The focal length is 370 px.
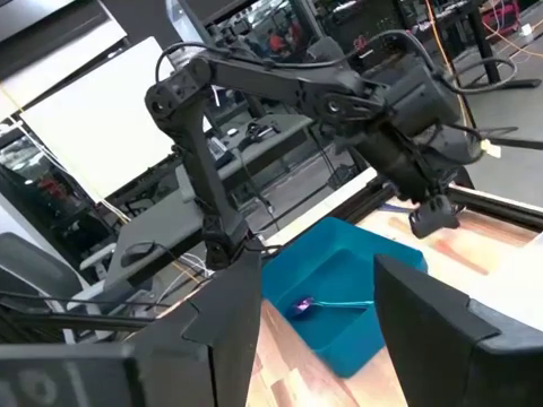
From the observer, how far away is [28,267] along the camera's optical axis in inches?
76.05

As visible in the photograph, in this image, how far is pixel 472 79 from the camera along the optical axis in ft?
10.898

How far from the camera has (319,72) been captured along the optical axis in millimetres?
458

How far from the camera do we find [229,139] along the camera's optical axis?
133.5 cm

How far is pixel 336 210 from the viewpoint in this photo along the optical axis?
31.03 inches

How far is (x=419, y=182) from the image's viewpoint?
472mm

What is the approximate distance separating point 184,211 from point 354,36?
64.61 inches

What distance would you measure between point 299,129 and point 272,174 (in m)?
2.676

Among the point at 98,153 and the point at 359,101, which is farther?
the point at 98,153

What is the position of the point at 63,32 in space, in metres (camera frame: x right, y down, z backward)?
(-1.615, -1.337, -2.899)

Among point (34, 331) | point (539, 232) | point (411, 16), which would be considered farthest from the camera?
point (411, 16)

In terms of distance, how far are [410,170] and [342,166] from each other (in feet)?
8.929

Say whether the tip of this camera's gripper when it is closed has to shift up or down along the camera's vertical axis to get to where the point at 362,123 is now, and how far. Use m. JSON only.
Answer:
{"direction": "up", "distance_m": 0.115}

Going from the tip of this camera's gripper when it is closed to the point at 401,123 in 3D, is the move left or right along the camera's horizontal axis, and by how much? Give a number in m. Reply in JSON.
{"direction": "right", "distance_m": 0.135}

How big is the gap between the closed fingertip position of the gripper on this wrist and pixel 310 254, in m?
0.570

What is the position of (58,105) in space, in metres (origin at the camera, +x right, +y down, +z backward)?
(-1.654, -0.762, -2.898)

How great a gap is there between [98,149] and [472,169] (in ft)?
9.112

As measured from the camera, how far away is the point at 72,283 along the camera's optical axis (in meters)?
2.105

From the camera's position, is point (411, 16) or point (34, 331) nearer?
point (34, 331)

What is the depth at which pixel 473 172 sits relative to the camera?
7.186 ft

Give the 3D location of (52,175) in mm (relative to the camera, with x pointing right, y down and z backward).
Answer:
(-1906, -243, -3258)

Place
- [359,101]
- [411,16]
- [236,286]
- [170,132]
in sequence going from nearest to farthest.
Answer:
[236,286], [359,101], [170,132], [411,16]

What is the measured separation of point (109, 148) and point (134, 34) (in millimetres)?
942

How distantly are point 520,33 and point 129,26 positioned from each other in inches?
148.44

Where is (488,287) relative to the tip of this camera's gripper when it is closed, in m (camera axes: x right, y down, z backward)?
(0.214, 0.071, -0.268)

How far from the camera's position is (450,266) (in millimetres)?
500
